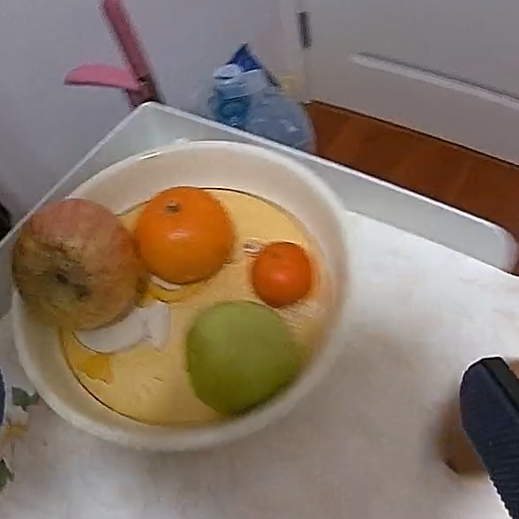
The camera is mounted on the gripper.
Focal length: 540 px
Prompt: Once the picture is rotated 180 degrees, which would have the larger top-origin y pixel value, the green apple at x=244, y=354 or the small orange at x=184, y=226? Answer in JSON.
Response: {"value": "the small orange"}

Prompt: Sliding a ruler held flat across the picture from its bottom edge upward, which of the green apple or the small orange at x=184, y=226 does the ruler reach first? Answer in JSON.
Response: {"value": "the green apple"}

